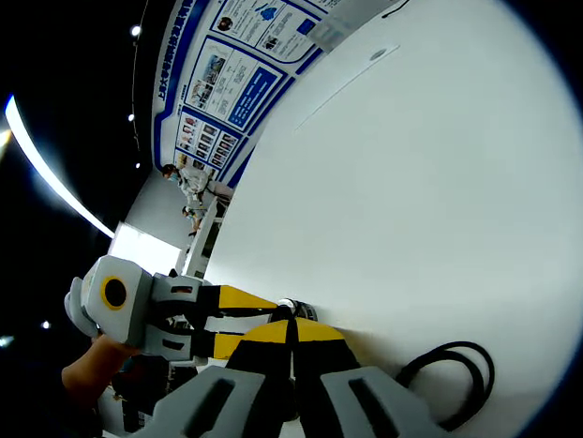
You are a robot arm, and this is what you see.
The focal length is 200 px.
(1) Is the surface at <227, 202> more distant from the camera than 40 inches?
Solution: yes
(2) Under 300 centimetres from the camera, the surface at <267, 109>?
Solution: yes
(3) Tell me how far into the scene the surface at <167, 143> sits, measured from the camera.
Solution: 293 centimetres
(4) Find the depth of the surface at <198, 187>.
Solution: 205 centimetres
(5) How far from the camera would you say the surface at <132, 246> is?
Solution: 311 centimetres
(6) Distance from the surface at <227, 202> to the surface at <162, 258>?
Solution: 248 centimetres
